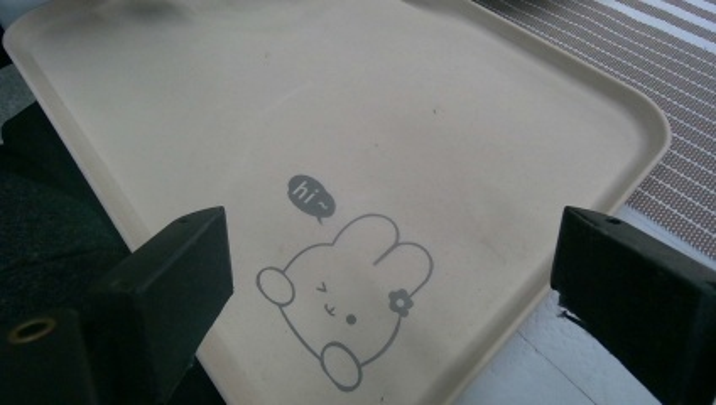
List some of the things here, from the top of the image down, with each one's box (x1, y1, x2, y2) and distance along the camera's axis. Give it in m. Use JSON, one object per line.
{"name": "beige plastic tray", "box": [7, 0, 669, 405], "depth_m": 0.202}
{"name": "striped woven placemat", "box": [473, 0, 716, 260], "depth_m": 0.253}

